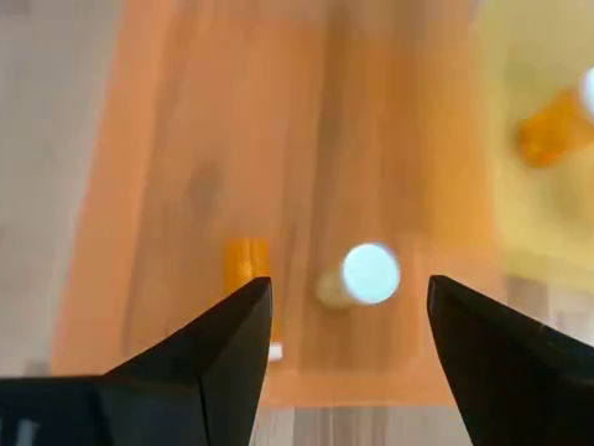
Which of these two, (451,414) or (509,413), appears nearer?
(509,413)

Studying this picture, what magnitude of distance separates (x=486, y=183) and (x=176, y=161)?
0.197m

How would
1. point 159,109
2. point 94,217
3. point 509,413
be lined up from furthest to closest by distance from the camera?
point 159,109, point 94,217, point 509,413

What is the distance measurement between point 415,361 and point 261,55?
205 millimetres

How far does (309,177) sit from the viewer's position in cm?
23.8

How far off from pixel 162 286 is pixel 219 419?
0.151 metres

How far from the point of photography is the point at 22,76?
22.0 cm

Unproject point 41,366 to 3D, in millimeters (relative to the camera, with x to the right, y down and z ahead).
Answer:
(-116, 65, 189)

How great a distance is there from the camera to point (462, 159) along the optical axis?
262mm

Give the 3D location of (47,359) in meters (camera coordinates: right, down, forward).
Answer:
(-0.114, 0.063, 0.190)

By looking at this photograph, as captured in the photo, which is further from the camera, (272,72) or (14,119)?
(272,72)

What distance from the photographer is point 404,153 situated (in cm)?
25.5

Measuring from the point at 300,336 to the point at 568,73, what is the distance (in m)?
0.290

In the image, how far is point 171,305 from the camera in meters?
0.206

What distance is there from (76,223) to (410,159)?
0.635ft

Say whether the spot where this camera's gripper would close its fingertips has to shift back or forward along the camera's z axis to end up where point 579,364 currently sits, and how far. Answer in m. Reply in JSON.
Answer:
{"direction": "back", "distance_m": 0.051}

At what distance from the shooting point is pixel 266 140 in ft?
0.784

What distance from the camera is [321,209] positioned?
0.235 metres

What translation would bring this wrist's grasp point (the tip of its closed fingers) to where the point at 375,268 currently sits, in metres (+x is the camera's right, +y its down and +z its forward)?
(0.016, 0.000, 0.060)

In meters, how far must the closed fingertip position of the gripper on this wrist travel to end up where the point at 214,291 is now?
0.121

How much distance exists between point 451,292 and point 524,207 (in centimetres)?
21.3

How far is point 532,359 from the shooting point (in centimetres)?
6.1

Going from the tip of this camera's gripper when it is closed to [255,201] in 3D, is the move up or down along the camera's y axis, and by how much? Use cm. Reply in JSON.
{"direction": "up", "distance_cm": 3.1}

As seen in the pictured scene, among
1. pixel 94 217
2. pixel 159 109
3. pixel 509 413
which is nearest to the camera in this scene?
pixel 509 413

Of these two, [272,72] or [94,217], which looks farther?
[272,72]

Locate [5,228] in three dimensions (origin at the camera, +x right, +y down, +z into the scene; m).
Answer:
(-0.140, 0.003, 0.201)

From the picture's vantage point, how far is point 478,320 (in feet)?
0.252
